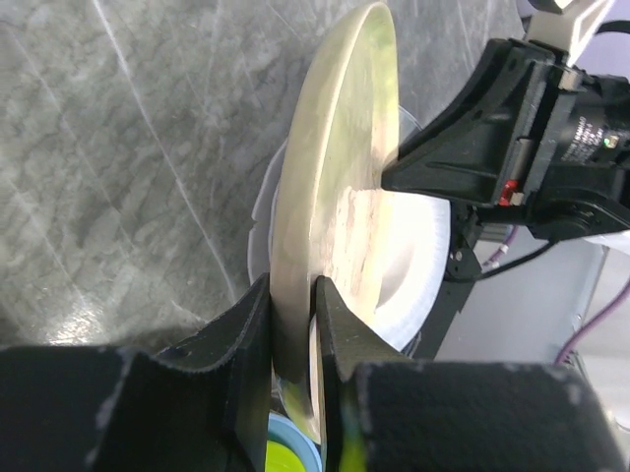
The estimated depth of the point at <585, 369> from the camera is 74.5 centimeters.
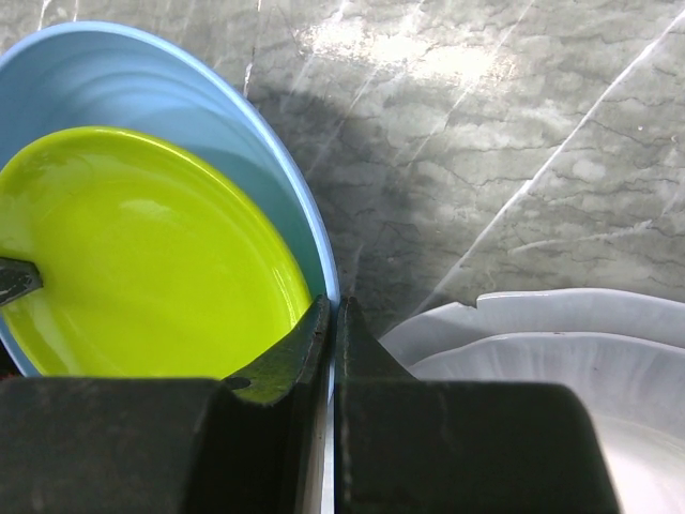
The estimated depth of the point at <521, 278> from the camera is 16.4 centimeters.
